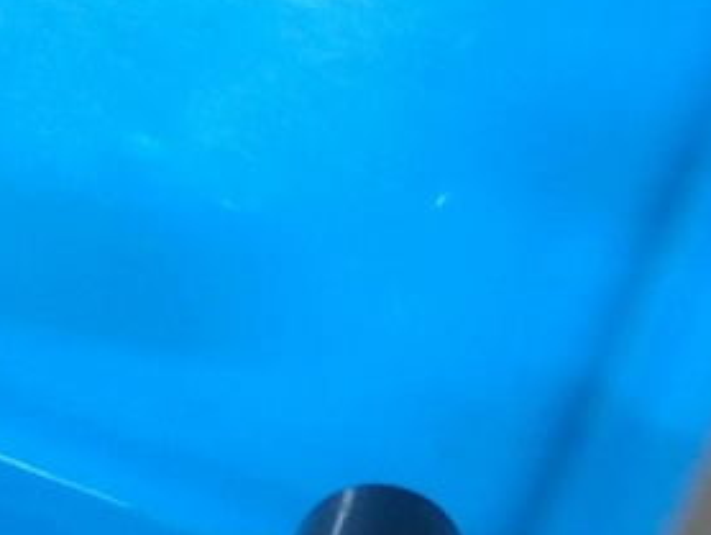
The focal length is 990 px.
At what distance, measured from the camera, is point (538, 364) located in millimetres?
275

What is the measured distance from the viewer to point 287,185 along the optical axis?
27.3 cm

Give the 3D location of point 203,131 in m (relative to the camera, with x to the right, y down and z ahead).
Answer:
(-0.041, -0.037, 0.273)

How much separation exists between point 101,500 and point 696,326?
0.182 meters

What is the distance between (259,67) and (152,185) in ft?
0.148

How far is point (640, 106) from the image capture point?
9.96 inches

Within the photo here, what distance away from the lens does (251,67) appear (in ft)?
0.872

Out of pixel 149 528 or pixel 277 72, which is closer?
pixel 277 72

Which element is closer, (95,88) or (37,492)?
(95,88)

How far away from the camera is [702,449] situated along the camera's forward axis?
244 millimetres

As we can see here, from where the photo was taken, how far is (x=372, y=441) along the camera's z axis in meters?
0.289

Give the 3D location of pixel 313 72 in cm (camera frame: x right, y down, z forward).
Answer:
(-1.1, -5.1, 26.4)

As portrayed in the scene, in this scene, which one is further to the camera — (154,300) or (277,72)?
(154,300)

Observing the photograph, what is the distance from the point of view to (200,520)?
0.995ft

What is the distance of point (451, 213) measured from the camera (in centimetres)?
26.8

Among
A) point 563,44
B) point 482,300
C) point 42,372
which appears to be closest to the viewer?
point 563,44

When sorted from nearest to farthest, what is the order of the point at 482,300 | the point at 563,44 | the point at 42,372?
the point at 563,44 < the point at 482,300 < the point at 42,372

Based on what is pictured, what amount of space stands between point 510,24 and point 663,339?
9.1 cm

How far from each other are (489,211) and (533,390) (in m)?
0.053

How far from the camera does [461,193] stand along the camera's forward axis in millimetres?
266

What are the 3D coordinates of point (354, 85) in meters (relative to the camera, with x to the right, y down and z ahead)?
(0.000, -0.048, 0.263)

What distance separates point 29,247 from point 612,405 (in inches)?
6.68
